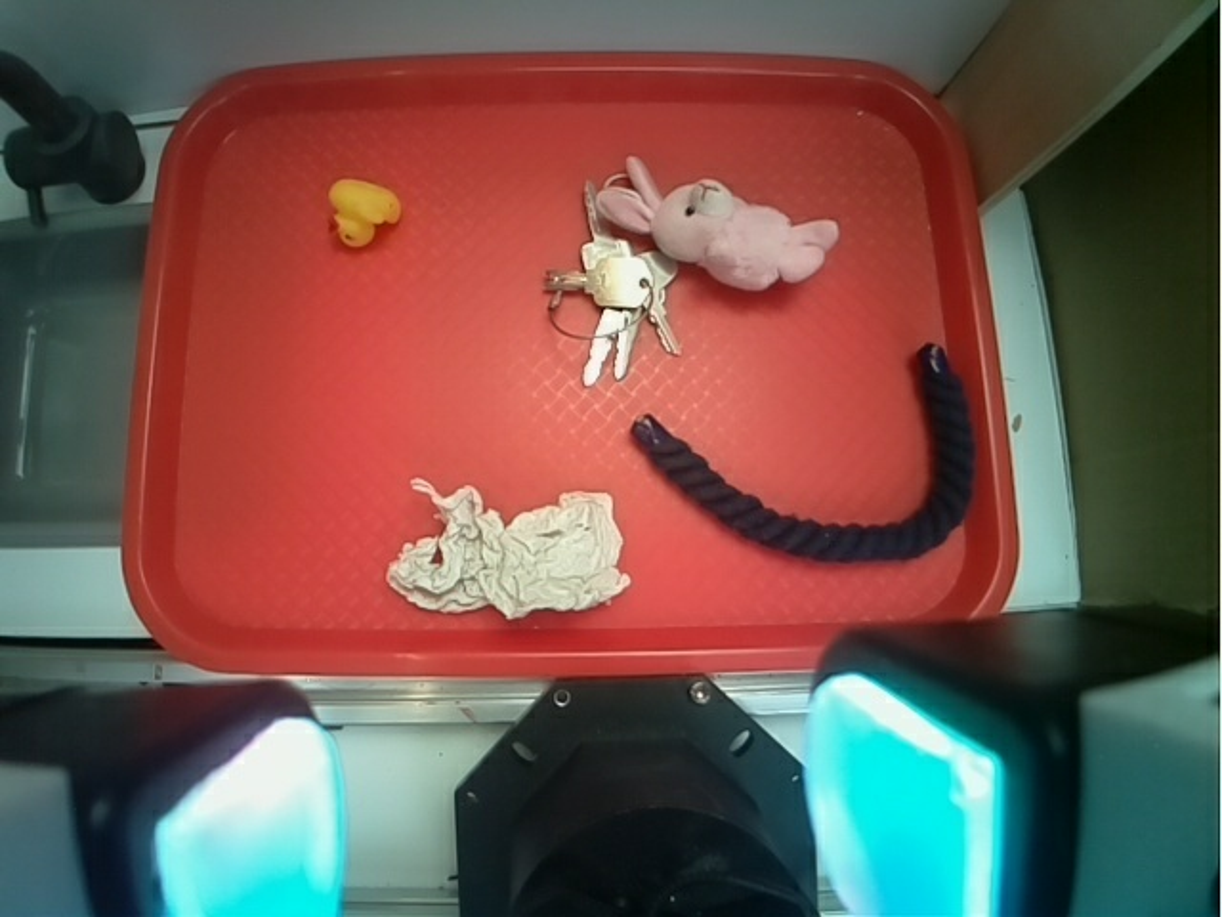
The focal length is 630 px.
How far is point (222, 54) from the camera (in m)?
0.305
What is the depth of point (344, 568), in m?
0.281
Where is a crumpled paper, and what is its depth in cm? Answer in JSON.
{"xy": [512, 558], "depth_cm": 26.0}
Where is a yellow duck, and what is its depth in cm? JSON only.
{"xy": [361, 207], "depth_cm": 29.2}
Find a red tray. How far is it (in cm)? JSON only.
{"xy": [251, 495], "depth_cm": 28.7}
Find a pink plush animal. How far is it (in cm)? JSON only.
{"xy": [726, 235], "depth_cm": 27.2}
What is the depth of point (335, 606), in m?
0.279
